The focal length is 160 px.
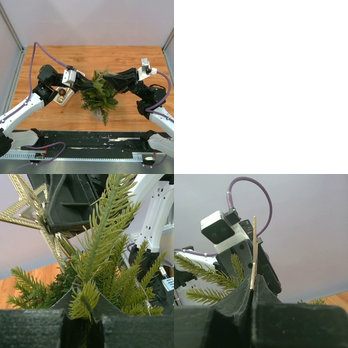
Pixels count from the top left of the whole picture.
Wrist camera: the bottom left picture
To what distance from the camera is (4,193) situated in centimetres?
62.7

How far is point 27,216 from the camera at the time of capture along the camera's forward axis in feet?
0.343

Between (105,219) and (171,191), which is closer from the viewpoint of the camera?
(105,219)

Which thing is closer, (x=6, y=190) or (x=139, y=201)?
(x=139, y=201)

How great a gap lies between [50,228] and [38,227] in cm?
1.1

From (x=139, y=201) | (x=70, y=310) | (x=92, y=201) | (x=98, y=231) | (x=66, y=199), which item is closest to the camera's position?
(x=70, y=310)

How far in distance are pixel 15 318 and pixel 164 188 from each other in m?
0.487

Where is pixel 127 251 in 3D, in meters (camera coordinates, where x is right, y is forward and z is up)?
(0.180, 0.701, 0.041)

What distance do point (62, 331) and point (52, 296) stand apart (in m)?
0.116

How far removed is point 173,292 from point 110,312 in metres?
0.523

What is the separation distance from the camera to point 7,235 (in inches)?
28.98

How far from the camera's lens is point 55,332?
0.104 feet

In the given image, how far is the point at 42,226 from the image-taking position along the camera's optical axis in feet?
0.386

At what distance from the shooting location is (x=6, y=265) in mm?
835

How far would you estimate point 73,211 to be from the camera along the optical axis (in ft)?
0.528

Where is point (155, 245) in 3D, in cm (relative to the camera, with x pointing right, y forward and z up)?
(20.4, 46.6, 4.6)

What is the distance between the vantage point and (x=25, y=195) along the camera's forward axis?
106 mm
